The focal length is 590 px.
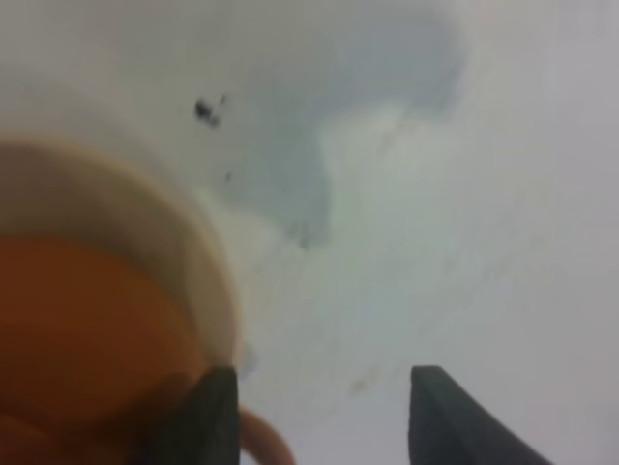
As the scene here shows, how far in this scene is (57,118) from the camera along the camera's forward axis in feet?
0.515

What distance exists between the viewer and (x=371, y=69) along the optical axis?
159mm

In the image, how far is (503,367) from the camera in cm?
20.5

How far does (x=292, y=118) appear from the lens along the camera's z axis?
6.39 inches

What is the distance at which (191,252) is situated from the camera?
0.177 metres

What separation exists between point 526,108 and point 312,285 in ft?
0.267

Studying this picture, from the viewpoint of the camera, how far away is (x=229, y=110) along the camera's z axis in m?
0.160

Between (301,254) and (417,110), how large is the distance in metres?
0.055

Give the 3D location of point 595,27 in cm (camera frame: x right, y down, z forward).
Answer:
(7.8, -5.5, 16.0)

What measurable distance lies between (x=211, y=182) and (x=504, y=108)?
0.281 ft

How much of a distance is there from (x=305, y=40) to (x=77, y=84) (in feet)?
0.197

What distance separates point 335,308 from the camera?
18.9cm

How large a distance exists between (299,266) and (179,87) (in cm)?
6.4

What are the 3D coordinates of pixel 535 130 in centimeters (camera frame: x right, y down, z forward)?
(6.5, -2.9, 17.1)

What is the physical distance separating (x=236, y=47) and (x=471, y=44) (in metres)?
0.063

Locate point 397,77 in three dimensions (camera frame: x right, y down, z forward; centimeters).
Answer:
(2.4, -4.1, 16.0)

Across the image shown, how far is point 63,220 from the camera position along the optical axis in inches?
6.66

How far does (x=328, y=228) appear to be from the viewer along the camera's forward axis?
7.00 inches
